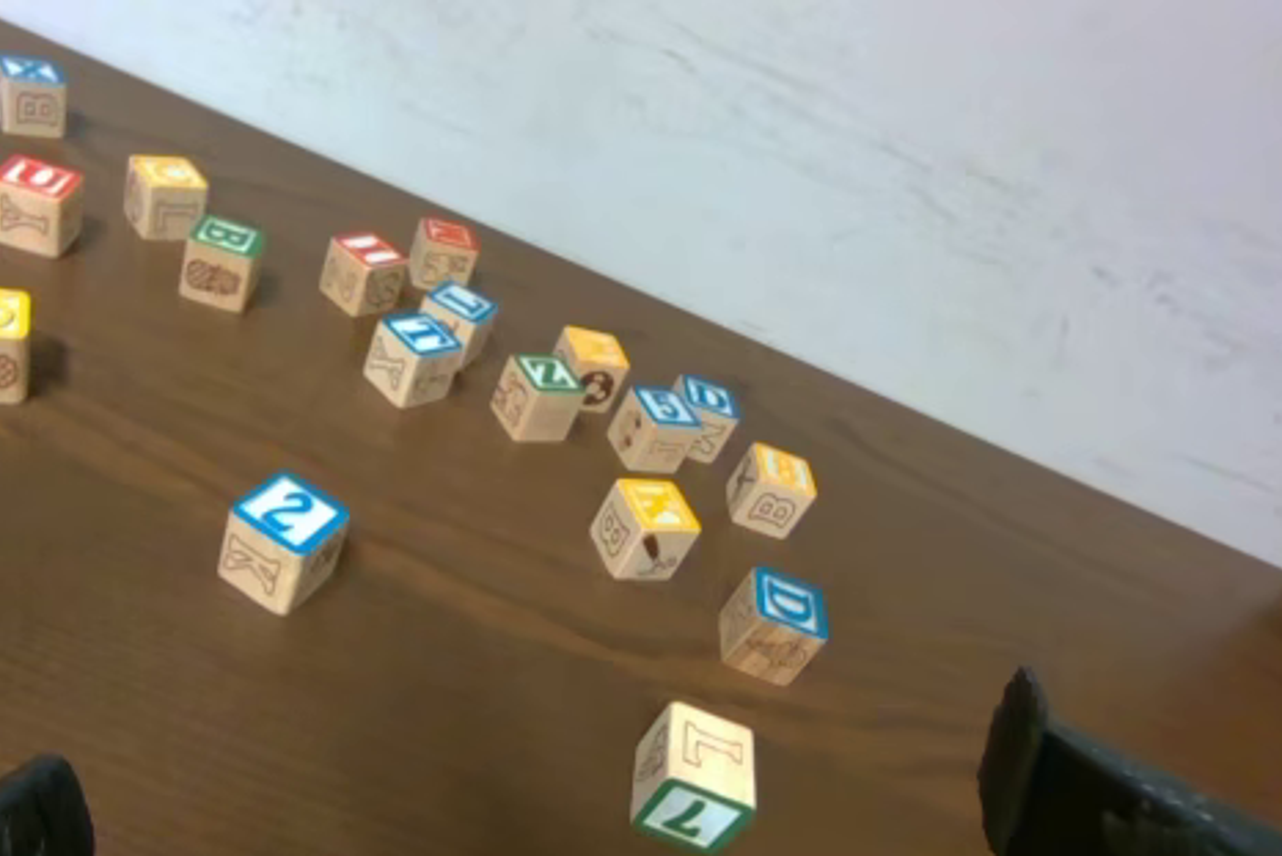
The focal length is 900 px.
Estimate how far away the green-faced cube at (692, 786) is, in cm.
28.6
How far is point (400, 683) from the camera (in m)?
0.296
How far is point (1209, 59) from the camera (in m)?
0.481
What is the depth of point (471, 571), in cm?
34.8
